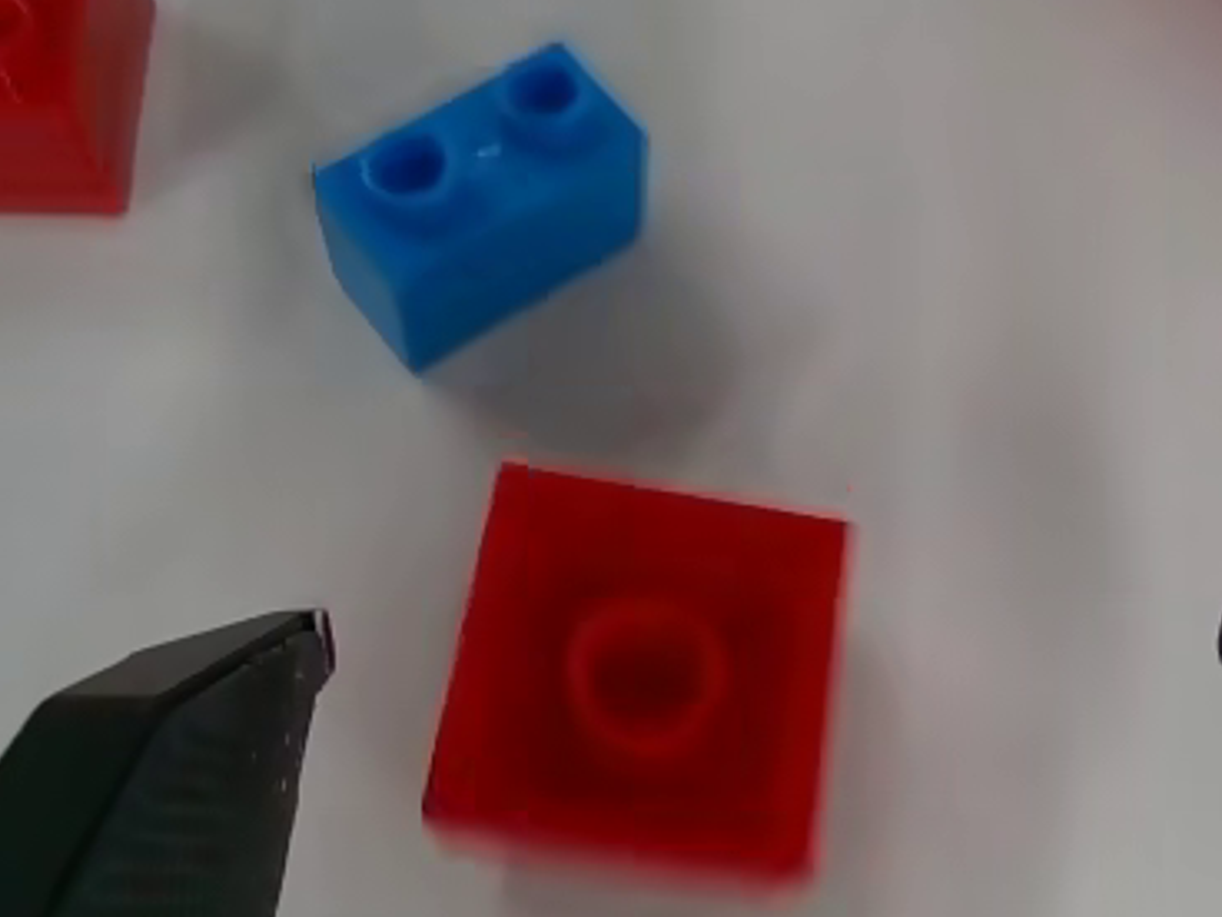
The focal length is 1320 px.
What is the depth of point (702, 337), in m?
0.160
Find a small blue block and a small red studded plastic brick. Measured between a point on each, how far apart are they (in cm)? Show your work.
Small blue block: at (499, 194), depth ≈ 14.6 cm
Small red studded plastic brick: at (649, 636), depth ≈ 13.3 cm
Gap in the image plane ≈ 5.1 cm
Depth gap = 14.6 - 13.3 = 1.3 cm
Total distance = √(gap in the image plane² + depth gap²) = √(5.1² + 1.3²) = 5.3 cm
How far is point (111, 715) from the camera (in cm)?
7.5
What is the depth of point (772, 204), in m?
0.168
